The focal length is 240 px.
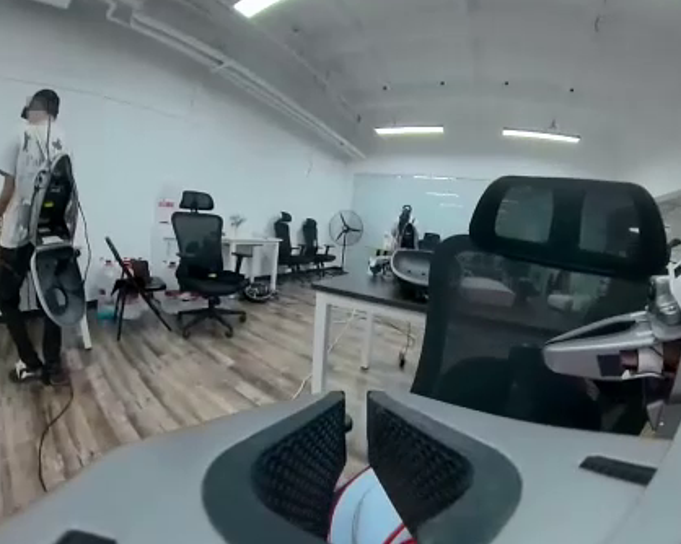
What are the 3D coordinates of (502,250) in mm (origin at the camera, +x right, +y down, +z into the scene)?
(319, -44, 425)

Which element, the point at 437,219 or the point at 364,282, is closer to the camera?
the point at 364,282

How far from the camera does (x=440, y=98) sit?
380.1 centimetres

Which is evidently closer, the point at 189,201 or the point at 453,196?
the point at 189,201

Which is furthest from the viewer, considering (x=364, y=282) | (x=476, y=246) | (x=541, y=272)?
(x=364, y=282)

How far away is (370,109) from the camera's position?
15.765 ft

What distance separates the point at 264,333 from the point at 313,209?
339.5 cm

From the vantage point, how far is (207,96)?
8.749ft

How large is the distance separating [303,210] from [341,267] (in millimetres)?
1828

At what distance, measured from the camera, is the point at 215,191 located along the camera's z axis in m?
3.151

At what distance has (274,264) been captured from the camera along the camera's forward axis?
3.787 meters

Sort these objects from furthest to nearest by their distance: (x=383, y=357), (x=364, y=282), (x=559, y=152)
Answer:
(x=559, y=152)
(x=383, y=357)
(x=364, y=282)

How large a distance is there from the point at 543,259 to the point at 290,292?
11.773 feet

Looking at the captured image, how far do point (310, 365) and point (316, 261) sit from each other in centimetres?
328.2

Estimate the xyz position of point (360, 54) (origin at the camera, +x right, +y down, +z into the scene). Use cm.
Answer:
(25.1, -341.6, 309.0)

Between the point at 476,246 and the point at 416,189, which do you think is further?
the point at 416,189

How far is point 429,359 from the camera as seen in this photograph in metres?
0.486

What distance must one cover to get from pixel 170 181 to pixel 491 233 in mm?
3357

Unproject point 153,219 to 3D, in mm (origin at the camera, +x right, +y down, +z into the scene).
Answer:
(-2192, -610, 2511)

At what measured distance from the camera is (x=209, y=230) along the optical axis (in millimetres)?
2279

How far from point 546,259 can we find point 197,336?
2.391m

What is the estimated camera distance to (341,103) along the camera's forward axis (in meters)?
3.891

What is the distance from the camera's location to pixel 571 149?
10.983 ft
